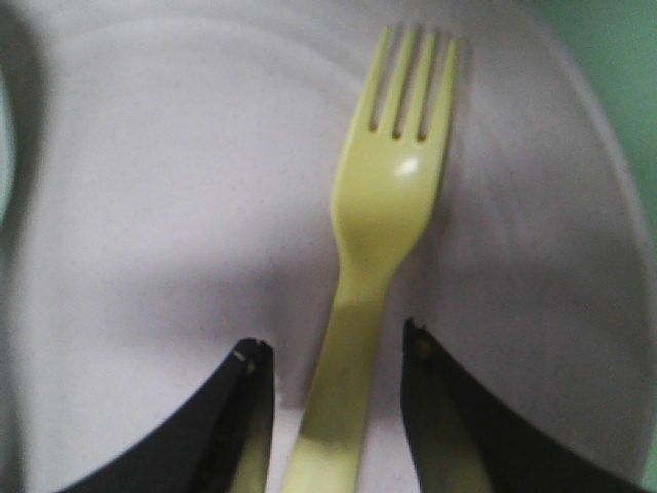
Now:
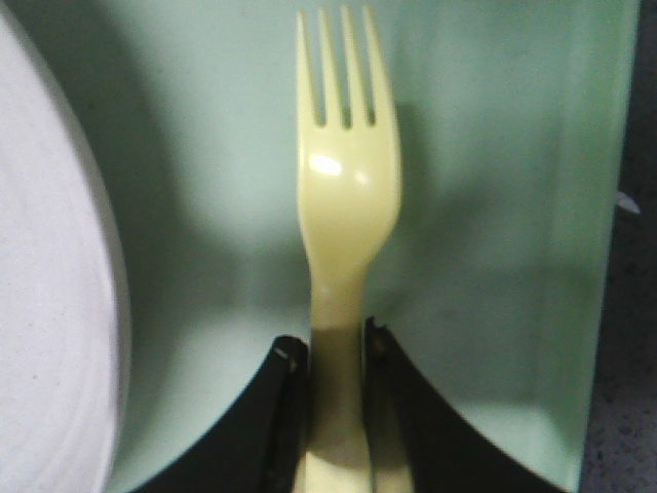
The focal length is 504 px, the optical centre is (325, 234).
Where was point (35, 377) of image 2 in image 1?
hidden
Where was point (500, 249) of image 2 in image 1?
out of view
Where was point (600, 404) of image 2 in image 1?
out of view
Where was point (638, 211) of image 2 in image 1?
out of view
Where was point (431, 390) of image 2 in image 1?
on the gripper
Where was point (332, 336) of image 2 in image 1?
moved
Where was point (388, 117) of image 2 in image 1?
moved
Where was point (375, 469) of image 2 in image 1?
on the gripper
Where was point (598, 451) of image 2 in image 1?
out of view
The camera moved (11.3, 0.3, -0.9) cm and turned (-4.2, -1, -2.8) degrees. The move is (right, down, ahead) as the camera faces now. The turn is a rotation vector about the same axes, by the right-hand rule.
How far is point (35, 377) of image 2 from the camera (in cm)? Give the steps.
In image 1: hidden, so can't triangulate
Depth: about 15.3 cm
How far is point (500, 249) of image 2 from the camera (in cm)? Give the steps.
In image 1: out of view, so can't triangulate
Depth: about 13.0 cm
